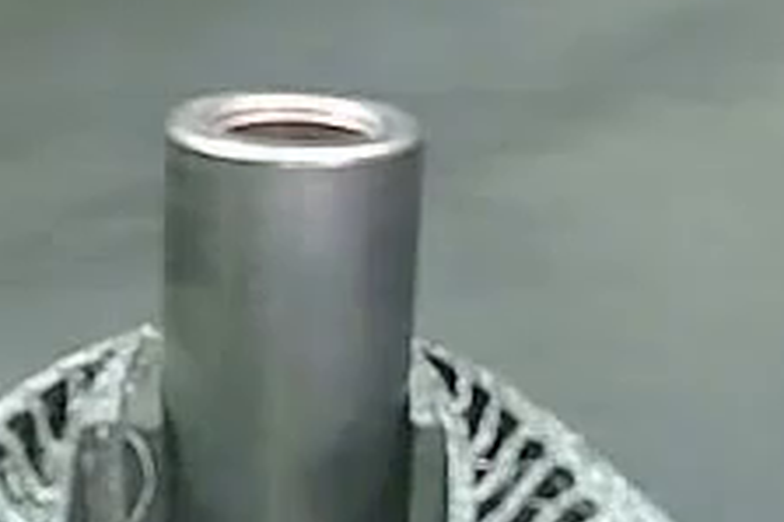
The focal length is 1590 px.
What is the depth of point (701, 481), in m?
0.218
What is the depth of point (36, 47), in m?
0.260
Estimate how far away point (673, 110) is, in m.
0.252
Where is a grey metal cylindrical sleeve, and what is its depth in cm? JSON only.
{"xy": [288, 218], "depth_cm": 11.2}
